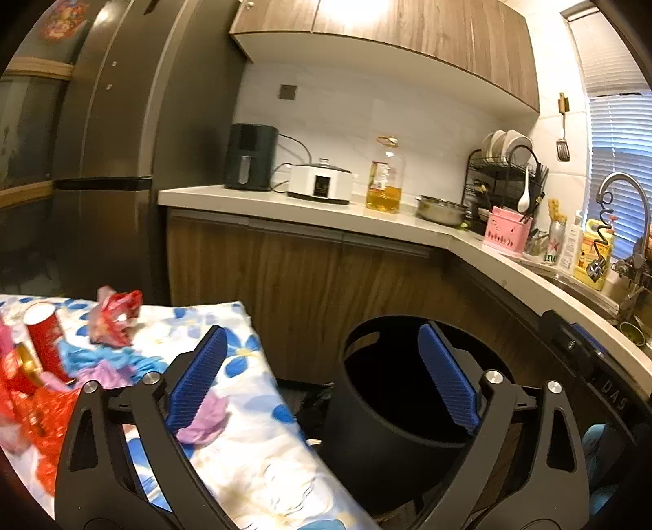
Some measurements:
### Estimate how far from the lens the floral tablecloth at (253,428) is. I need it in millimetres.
204 mm

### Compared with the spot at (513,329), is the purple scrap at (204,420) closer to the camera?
yes

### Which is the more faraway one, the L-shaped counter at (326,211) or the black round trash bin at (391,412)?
the L-shaped counter

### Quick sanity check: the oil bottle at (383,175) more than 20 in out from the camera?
yes

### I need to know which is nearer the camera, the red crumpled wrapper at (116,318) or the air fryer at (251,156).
the red crumpled wrapper

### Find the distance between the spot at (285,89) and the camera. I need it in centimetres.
107.1 cm

